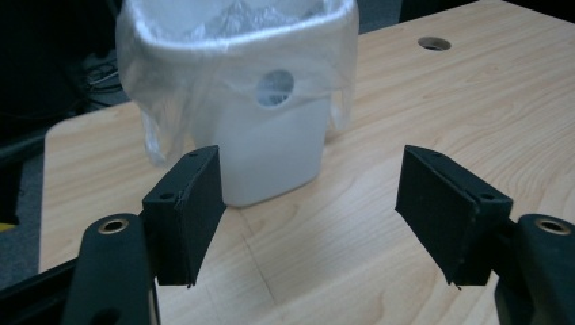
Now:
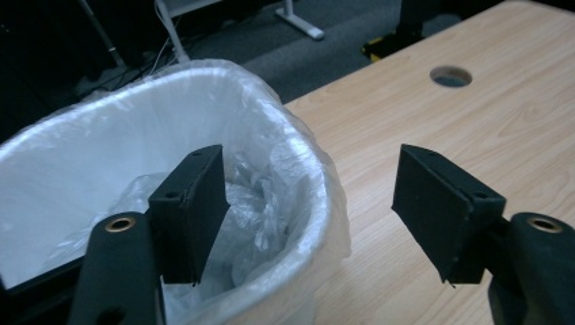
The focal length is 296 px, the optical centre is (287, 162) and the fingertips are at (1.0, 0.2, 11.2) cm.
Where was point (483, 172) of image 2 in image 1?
[451, 101]
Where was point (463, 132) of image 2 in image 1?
[439, 77]
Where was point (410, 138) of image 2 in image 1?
[398, 79]
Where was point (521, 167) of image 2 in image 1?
[480, 100]
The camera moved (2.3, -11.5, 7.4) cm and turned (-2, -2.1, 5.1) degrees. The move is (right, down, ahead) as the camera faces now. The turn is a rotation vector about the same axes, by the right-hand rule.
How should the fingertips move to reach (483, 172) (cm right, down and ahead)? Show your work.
Match in image 1: (451, 101)
Lens distortion: small
Corrected for the turn = (451, 101) rotated by (2, 2.1, -5.1) degrees = (460, 73)
Disparity in y = 73 - 172 = -99 px
Pixels from centre = 73 - 162 = -89 px
Depth = (focal length * move down - pixels from centre * move ahead) / disparity = (296 * (-11.5) - (-89) * 7.4) / (-99) = (-3404 - (-658.6)) / (-99) = -2745.4 / (-99) = 27.7 cm
Right of the camera: about 18.6 cm
Down from the camera: about 0.9 cm
Offset = (right, down, depth) - fingertips = (18.6, 0.9, 27.7) - (1.0, 0.2, 11.2) = (17.6, 0.7, 16.5) cm
Between the fingers? no
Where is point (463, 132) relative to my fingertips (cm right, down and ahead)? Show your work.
Match in image 1: (439, 77)
Lens distortion: small
Corrected for the turn = (439, 77) rotated by (2, 2.1, -5.1) degrees = (446, 50)
Disparity in y = 50 - 132 = -82 px
Pixels from centre = 50 - 162 = -112 px
Depth = (focal length * move down - pixels from centre * move ahead) / disparity = (296 * (-11.5) - (-112) * 7.4) / (-82) = (-3404 - (-828.8)) / (-82) = -2575.2 / (-82) = 31.4 cm
Right of the camera: about 18.9 cm
Down from the camera: about -3.3 cm
Offset = (right, down, depth) - fingertips = (18.9, -3.3, 31.4) - (1.0, 0.2, 11.2) = (17.9, -3.5, 20.2) cm
Between the fingers? no
